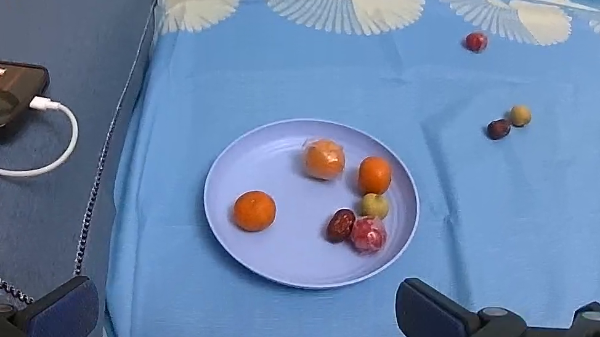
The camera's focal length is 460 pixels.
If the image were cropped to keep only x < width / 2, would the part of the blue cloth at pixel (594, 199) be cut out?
yes
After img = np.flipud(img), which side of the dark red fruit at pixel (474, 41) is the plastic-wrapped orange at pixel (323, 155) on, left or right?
left
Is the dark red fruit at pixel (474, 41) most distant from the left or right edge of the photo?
left
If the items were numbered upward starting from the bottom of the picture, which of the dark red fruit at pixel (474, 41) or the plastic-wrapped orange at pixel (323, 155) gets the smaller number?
the plastic-wrapped orange
